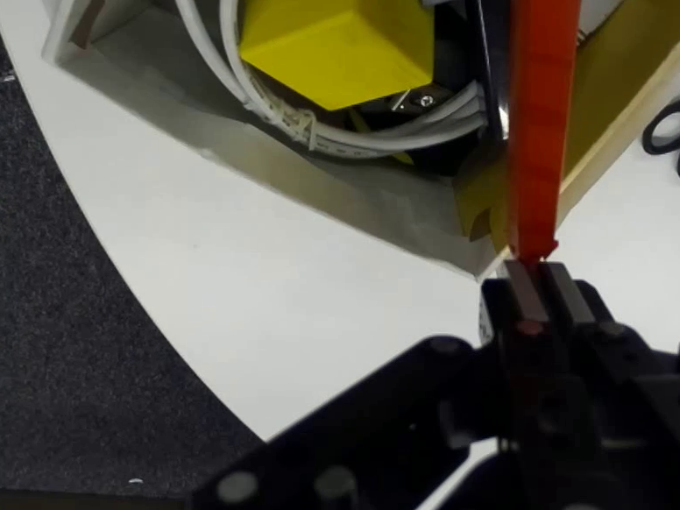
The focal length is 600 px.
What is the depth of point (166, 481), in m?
1.613
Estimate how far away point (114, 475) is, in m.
1.586
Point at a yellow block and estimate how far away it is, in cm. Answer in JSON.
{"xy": [338, 22], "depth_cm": 18.4}
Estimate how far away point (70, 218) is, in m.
1.169
